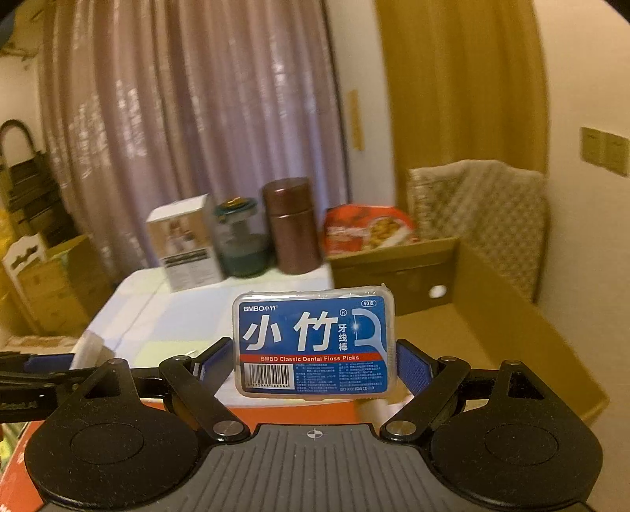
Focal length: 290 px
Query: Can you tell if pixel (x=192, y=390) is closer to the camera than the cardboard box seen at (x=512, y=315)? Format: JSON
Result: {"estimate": true}
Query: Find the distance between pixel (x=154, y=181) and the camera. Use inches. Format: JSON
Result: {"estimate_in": 55.1}
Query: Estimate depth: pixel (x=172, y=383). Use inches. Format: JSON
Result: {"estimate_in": 3.0}
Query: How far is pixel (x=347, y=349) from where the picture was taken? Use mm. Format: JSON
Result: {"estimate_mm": 123}
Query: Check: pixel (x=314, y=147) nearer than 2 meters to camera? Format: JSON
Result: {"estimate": true}
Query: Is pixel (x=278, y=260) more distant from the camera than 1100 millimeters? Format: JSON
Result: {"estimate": false}
